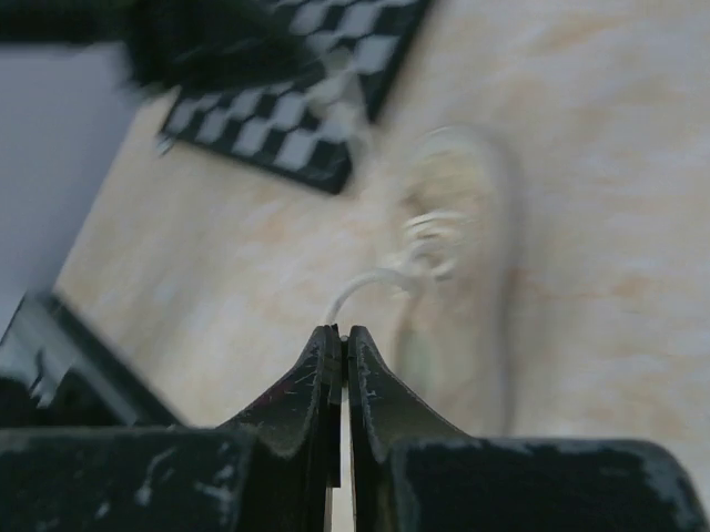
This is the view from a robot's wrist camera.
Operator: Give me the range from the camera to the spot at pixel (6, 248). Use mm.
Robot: Approx. 691 mm
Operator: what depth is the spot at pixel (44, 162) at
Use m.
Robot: Approx. 0.689 m
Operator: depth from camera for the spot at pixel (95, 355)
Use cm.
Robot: Approx. 59.6 cm
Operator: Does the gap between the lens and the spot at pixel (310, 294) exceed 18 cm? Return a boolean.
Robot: True
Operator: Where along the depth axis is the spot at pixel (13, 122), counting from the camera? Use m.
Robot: Approx. 0.645 m
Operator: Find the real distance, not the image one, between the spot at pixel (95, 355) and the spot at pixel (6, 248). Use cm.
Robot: Approx. 24.7 cm
